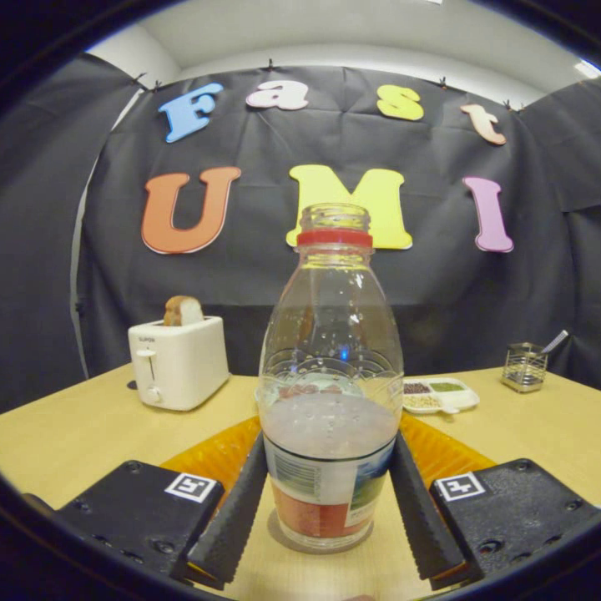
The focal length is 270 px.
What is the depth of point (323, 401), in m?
0.091
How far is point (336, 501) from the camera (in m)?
0.091
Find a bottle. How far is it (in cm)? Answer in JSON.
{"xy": [332, 370], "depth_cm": 9.3}
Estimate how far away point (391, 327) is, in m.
0.106
